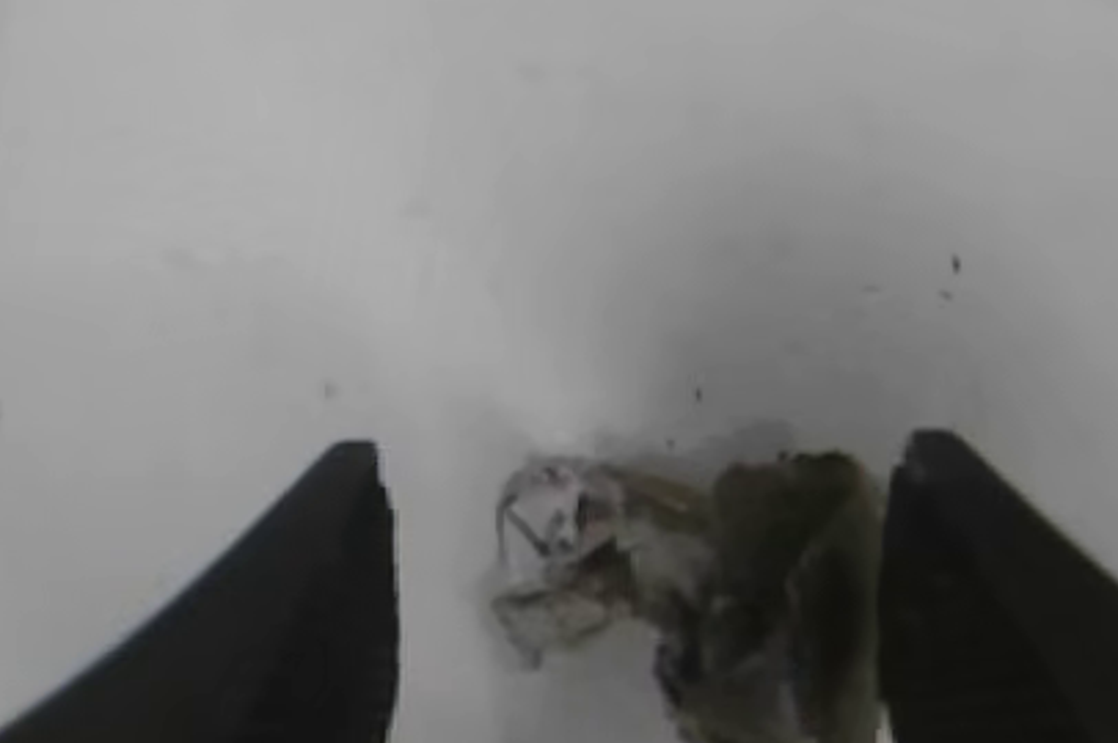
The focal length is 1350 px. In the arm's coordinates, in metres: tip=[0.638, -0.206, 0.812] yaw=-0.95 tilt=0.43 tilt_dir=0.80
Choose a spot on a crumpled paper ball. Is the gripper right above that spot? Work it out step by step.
Crumpled paper ball: pixel (709, 645)
Where the gripper would land: (646, 424)
Offset right in the picture ≈ 0.007 m
Offset up in the picture ≈ -0.014 m
Picture right, in the arm's axes = (cos(yaw), sin(yaw)) = (cos(-0.95), sin(-0.95)) = (0.582, -0.813)
Picture up, in the arm's axes = (-sin(yaw), cos(yaw)) = (0.813, 0.582)
Move = offset right × picture right + offset up × picture up = 0.007 × (0.582, -0.813) + (-0.014) × (0.813, 0.582) = (-0.007, -0.014) m
Goal = tip + move = (0.638, -0.206) + (-0.007, -0.014) = (0.631, -0.220) m
Length of the move = √((-0.007)² + (-0.014)²) = 0.016 m
Lined up (within 0.02 m)? 0.016 < 0.02, so yes
